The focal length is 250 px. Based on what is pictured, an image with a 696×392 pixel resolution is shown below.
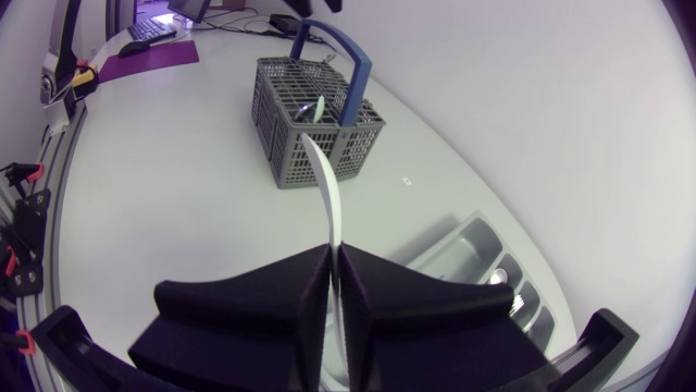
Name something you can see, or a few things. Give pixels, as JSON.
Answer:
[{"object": "white utensil", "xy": [326, 180]}]

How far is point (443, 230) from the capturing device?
41.0 cm

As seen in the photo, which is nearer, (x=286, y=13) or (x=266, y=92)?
(x=266, y=92)

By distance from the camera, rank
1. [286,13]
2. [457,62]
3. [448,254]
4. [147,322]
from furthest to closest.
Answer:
[286,13]
[457,62]
[448,254]
[147,322]

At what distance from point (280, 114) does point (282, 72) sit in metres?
0.12

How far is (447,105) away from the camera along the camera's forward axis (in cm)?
63.0

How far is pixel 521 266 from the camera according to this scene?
1.072ft

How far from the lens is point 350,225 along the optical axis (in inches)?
14.12

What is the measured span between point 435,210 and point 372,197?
5.17 inches

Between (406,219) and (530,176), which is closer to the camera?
(406,219)

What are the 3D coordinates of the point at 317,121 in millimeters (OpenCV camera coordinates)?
(-26, -76, 294)

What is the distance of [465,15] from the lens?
1.586 feet

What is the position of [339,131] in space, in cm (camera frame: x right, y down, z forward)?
(0.2, -6.6, 30.6)

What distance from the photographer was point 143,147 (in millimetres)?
327

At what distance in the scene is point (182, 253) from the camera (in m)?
0.25

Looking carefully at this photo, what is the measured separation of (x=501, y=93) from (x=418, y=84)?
268 millimetres

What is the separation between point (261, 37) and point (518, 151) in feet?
3.22

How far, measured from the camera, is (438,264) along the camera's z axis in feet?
1.16
